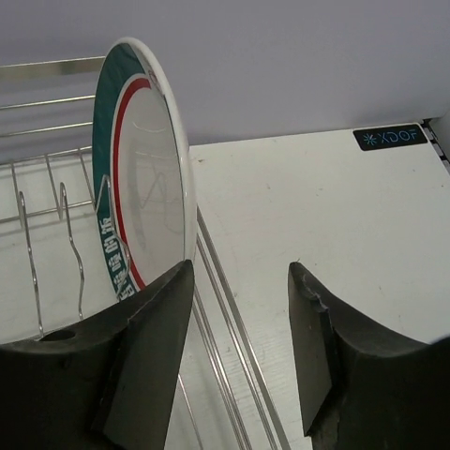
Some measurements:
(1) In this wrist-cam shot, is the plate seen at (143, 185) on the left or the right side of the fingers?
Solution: left
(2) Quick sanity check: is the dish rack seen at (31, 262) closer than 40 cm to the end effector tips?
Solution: yes
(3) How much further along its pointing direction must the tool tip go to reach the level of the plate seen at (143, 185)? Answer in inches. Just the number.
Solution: 4.2
